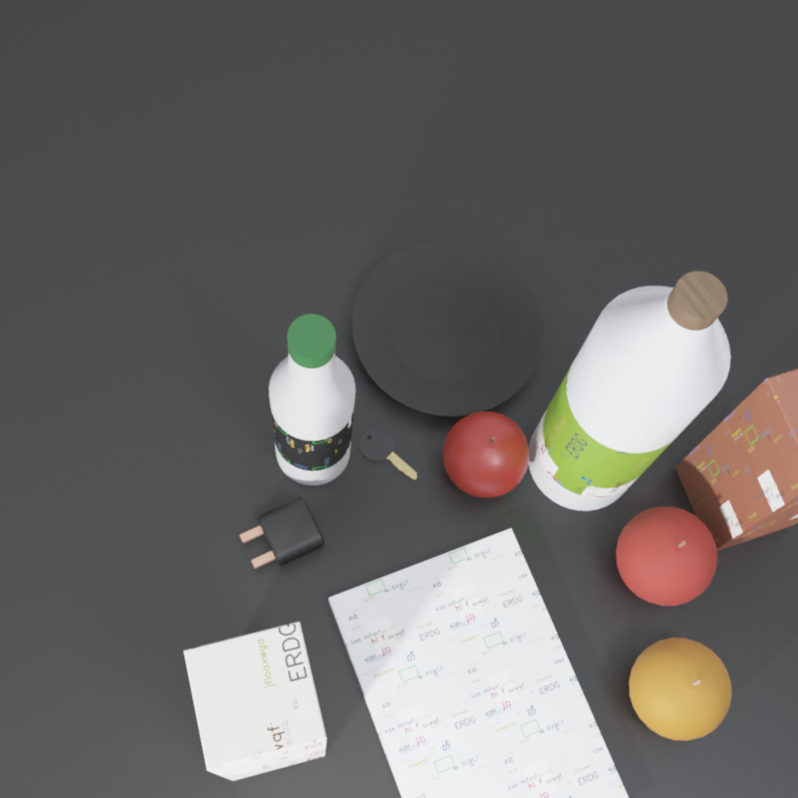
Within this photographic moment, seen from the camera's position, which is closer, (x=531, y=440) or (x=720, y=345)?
(x=720, y=345)

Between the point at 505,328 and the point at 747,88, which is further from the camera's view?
the point at 747,88

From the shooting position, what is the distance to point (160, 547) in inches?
34.52

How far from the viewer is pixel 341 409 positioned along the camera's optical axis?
770 mm

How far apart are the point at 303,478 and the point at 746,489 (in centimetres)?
33.4

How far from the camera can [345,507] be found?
89.8 cm

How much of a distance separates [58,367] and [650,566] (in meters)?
0.50

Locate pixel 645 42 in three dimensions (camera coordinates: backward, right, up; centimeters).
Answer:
(-107.5, 23.5, 34.0)

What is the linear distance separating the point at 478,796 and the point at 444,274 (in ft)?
1.39

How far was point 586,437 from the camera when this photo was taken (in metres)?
0.77

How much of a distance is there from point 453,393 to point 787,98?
448mm

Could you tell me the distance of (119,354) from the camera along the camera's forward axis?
930mm

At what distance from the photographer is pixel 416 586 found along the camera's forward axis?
34.12 inches

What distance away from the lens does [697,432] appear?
940mm

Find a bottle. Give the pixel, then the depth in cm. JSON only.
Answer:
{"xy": [312, 404], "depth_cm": 75.2}

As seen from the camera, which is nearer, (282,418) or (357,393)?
(282,418)

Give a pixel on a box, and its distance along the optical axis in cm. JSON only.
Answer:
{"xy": [256, 702], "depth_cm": 64.3}

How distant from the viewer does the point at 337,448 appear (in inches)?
32.72

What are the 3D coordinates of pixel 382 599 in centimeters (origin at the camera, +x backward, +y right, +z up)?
(-86.1, -1.3, -15.4)
